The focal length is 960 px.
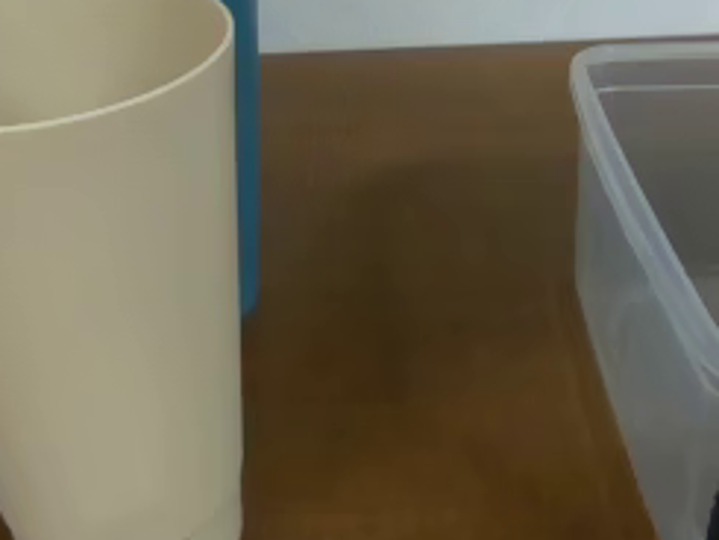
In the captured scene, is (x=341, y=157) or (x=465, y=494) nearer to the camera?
(x=465, y=494)

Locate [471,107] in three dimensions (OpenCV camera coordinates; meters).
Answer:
(0.063, -0.094, 0.550)

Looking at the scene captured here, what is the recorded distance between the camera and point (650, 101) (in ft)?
1.193

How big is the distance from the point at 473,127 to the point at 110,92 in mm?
305

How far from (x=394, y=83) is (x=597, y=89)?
0.756ft

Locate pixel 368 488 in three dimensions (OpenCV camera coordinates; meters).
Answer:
(0.002, 0.071, 0.323)

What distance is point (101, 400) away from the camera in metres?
0.220

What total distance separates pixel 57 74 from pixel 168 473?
111 mm

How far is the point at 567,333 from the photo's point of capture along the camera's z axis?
1.268 ft

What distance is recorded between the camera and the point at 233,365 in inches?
9.85

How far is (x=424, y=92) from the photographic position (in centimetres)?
56.6

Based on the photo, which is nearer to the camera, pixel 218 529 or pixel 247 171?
pixel 218 529

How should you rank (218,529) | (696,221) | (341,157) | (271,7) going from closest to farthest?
1. (218,529)
2. (696,221)
3. (341,157)
4. (271,7)

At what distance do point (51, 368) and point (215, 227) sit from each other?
48mm

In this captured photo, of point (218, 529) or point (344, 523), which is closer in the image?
point (218, 529)

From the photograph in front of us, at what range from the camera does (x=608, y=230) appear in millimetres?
312

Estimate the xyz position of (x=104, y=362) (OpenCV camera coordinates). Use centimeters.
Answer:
(-5.8, 2.1, 21.2)

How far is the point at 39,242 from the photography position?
187mm

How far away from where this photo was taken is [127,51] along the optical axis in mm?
247

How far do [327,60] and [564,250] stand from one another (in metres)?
0.242

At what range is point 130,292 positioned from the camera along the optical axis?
0.204 meters

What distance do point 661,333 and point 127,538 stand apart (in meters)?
0.150

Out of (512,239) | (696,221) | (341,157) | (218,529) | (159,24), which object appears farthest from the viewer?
(341,157)
